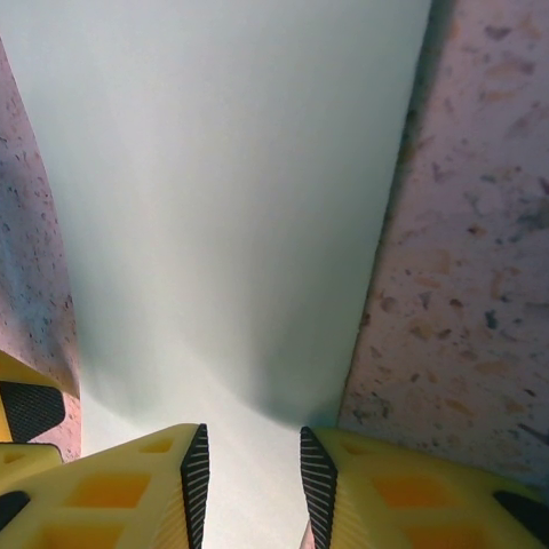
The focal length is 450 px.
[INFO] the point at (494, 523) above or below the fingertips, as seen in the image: below
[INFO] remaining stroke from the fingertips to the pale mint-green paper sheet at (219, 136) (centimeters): 1.5
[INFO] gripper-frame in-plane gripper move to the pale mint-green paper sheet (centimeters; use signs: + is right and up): -0.7, +6.0
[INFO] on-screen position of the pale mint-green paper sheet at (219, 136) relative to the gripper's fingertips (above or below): above
